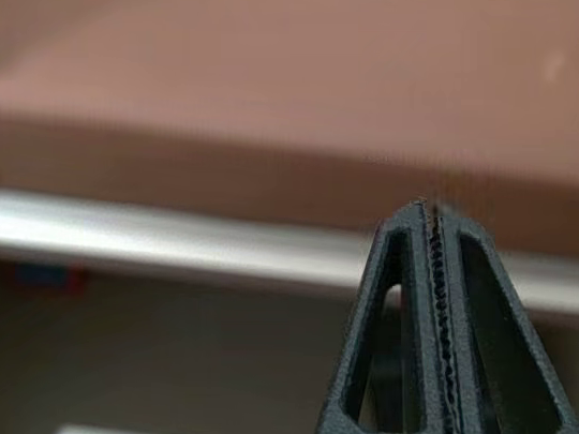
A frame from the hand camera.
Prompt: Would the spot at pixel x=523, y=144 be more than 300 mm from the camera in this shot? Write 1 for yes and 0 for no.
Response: 1

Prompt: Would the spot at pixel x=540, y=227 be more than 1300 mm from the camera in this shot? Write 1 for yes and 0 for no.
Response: 0

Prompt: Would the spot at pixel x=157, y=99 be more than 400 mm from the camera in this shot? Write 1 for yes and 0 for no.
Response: 1

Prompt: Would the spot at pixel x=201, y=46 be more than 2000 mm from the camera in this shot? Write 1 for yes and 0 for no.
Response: 0

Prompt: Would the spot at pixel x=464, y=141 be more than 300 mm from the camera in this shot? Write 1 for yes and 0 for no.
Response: 1

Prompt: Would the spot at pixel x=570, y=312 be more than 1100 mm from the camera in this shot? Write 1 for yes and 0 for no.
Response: 0

